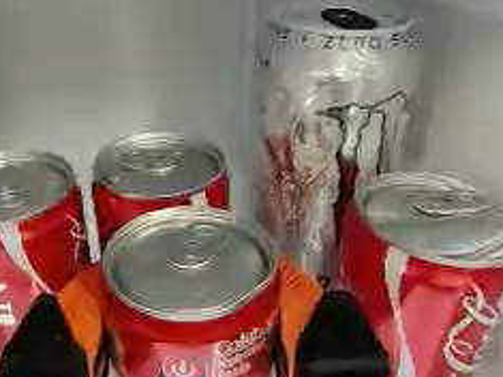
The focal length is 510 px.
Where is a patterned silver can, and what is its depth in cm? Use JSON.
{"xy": [341, 61], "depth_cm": 18.4}
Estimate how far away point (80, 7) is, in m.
0.313
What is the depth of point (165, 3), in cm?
32.8
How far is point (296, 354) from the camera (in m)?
0.126
